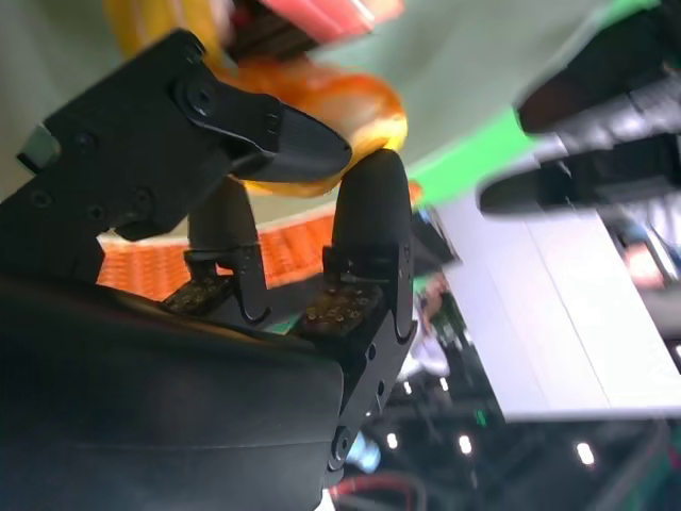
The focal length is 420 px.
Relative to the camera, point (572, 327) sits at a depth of eight feet.
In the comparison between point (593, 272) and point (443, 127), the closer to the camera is point (443, 127).
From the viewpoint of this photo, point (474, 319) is ten feet away.
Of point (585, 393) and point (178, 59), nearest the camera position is point (178, 59).
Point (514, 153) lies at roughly two feet from the camera.
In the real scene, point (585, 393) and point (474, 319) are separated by three feet, point to point.
